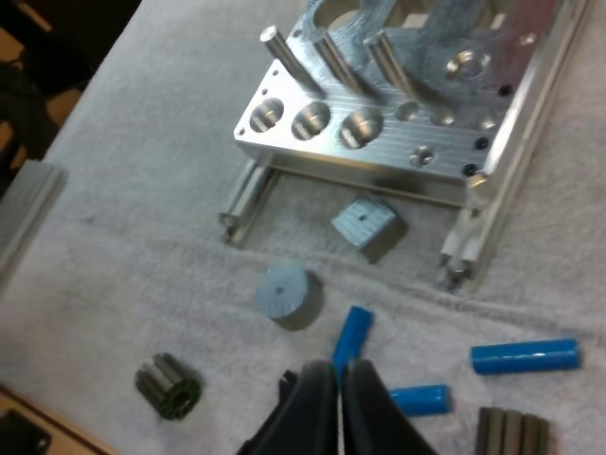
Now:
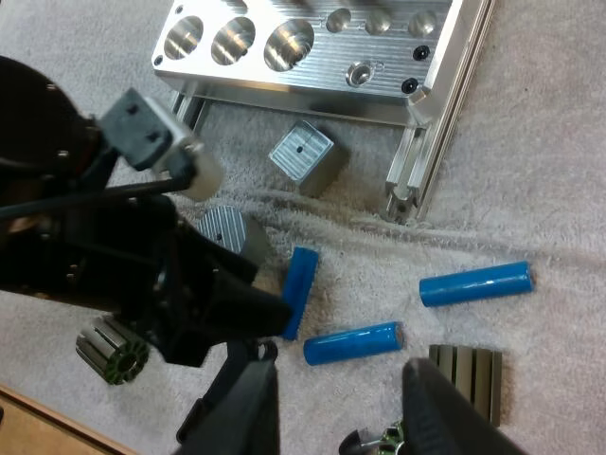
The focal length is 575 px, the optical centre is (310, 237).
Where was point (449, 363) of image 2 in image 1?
[498, 426]
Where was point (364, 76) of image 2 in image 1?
[427, 159]
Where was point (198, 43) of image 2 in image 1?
[278, 120]
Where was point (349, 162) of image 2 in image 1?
[406, 235]
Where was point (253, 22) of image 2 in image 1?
[329, 107]
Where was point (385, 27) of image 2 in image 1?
[449, 120]
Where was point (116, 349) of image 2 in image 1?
[174, 384]
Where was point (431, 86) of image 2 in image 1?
[489, 172]
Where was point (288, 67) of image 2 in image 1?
[358, 146]
